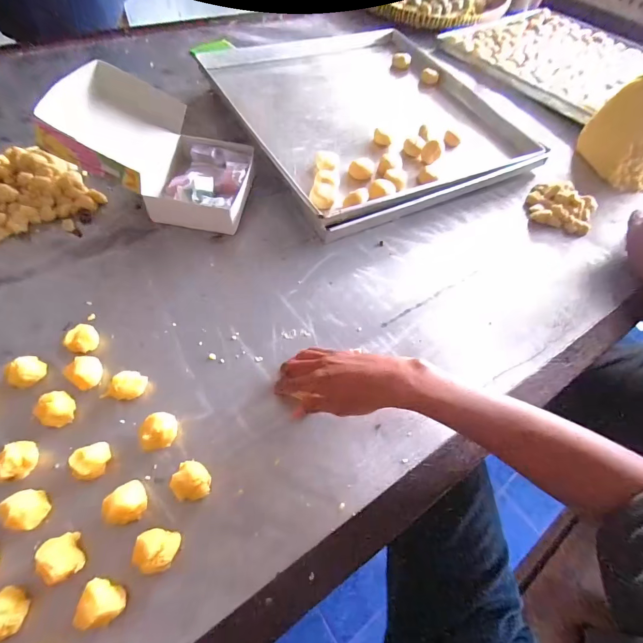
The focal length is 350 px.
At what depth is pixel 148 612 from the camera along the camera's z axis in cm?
27.9

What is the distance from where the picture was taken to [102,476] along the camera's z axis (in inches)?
13.22

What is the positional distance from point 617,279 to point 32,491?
0.770 metres

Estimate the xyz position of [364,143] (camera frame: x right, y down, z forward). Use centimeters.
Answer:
(8.0, -32.7, 63.9)

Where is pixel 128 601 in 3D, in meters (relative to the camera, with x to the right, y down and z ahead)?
(-0.156, 0.226, 0.281)

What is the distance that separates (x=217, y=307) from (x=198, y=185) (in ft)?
0.671

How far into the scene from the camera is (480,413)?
32.0 cm

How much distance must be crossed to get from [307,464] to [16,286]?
1.392ft

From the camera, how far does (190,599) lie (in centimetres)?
28.5

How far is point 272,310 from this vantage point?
0.451 m

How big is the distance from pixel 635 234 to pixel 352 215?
0.425 m

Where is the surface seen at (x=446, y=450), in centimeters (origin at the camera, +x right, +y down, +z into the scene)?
(13.2, 13.5, 36.6)

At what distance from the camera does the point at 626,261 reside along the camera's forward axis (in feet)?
1.778

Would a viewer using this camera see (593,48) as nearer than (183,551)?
No

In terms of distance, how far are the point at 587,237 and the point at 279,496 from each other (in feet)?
2.050

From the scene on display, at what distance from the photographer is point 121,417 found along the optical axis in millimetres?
365

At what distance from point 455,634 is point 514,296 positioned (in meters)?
0.422

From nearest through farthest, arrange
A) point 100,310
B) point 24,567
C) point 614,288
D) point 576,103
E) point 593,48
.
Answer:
point 24,567 → point 100,310 → point 614,288 → point 576,103 → point 593,48

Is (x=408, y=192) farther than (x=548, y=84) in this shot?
No

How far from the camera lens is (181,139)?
58.9 cm

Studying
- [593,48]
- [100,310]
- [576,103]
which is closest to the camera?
[100,310]

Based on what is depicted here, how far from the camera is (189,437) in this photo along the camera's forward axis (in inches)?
14.14
